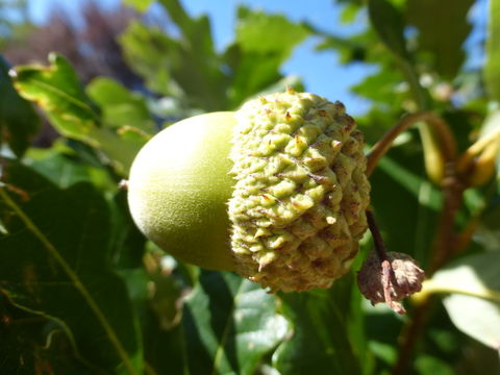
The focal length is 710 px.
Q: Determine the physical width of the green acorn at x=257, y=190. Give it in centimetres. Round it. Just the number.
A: 2
